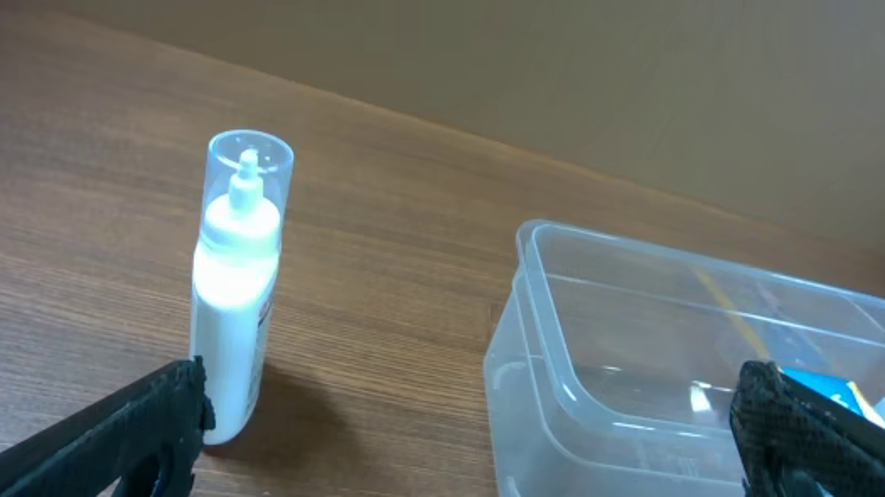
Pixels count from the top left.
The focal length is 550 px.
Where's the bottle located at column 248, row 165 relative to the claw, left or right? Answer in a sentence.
Pretty sure it's left.
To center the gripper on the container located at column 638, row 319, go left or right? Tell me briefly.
Right, that's it.
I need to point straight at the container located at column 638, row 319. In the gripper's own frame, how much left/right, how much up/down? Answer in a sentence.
The gripper should go 104 mm to the right and 150 mm down.
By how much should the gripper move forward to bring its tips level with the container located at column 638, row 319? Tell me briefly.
Looks like 205 mm.
